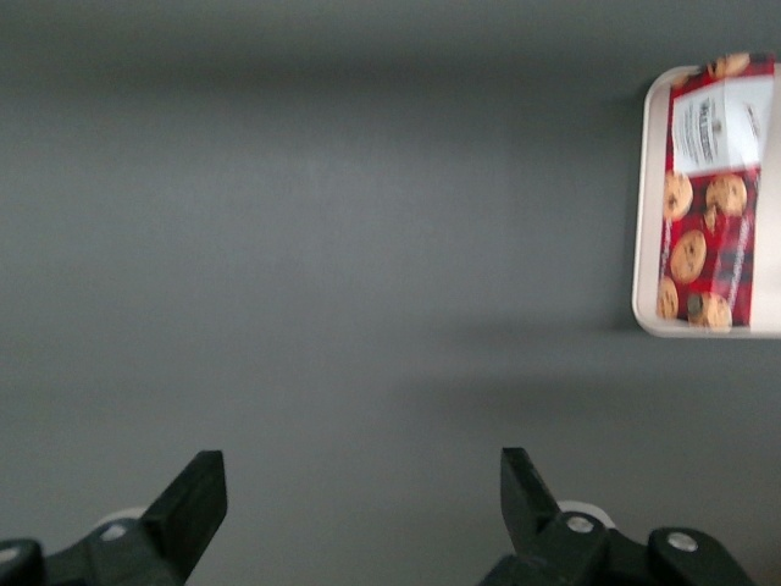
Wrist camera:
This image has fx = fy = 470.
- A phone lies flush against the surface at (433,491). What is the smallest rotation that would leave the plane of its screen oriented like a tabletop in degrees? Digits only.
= 0
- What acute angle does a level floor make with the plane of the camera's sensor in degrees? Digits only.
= 9
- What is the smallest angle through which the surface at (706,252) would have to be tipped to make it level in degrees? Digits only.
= 64
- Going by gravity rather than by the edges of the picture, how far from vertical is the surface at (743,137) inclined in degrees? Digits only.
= 89
